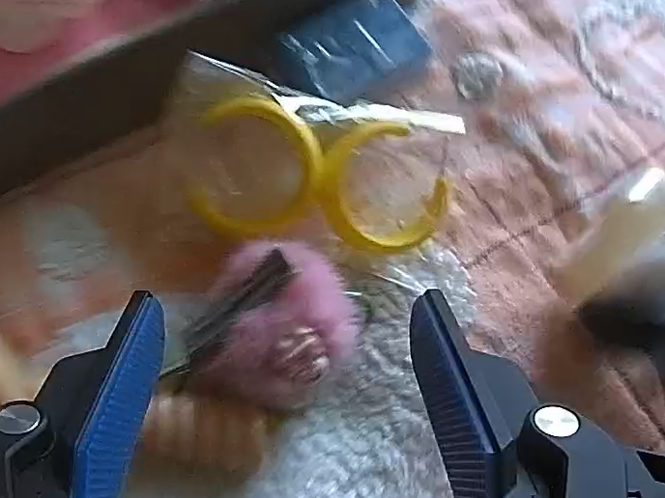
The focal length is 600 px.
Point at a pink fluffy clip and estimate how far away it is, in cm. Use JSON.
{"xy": [271, 360], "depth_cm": 12.4}
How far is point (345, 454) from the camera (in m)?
0.14
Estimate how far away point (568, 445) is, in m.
0.07
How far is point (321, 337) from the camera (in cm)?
12.7
